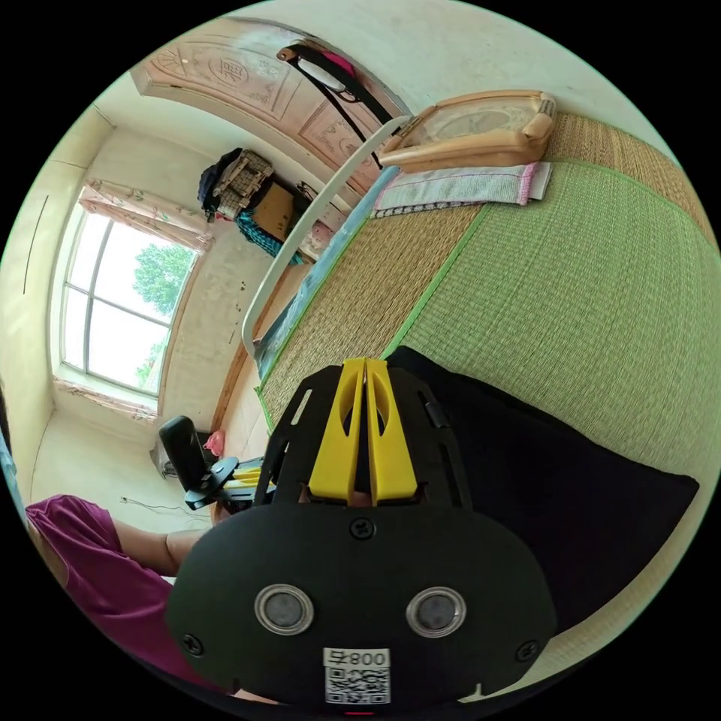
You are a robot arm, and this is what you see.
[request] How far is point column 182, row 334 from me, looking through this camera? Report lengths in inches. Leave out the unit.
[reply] 92.2
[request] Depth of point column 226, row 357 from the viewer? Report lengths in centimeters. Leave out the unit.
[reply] 291.0
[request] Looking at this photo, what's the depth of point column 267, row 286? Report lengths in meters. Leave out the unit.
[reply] 0.588
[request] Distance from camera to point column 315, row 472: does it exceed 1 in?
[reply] yes
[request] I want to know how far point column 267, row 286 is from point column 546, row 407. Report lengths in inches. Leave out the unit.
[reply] 27.8
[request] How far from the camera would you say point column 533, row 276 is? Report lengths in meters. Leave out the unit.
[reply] 0.204
